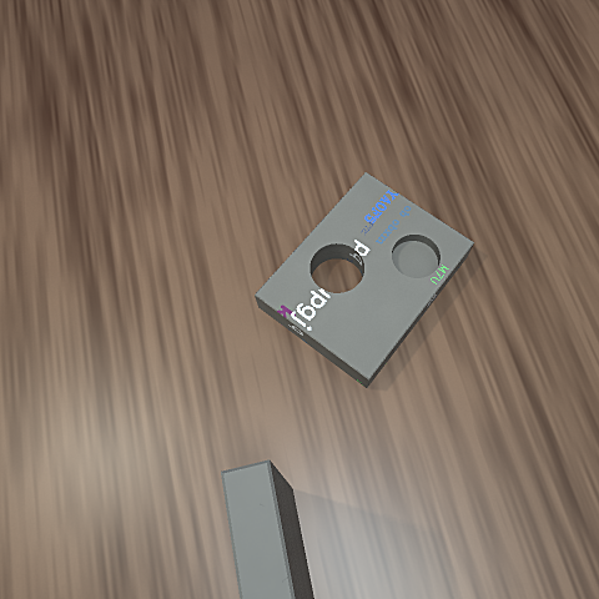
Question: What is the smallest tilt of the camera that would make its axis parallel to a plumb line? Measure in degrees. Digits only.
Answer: 23

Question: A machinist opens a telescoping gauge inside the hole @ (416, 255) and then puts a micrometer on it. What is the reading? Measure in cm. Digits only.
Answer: 2

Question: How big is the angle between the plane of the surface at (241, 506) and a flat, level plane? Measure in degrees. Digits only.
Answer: 0

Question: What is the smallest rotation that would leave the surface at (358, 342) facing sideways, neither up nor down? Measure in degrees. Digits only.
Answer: 90

